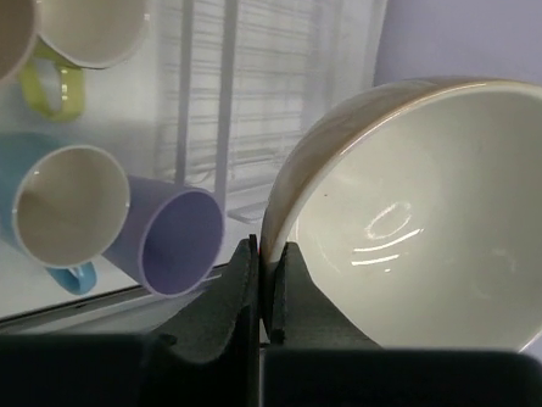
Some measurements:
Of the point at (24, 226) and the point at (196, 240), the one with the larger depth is the point at (196, 240).
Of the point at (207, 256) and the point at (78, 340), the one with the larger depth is the point at (207, 256).
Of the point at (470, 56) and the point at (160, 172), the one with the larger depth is the point at (470, 56).
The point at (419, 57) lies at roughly 0.830 m from the camera.
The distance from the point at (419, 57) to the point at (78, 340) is 0.885 m.
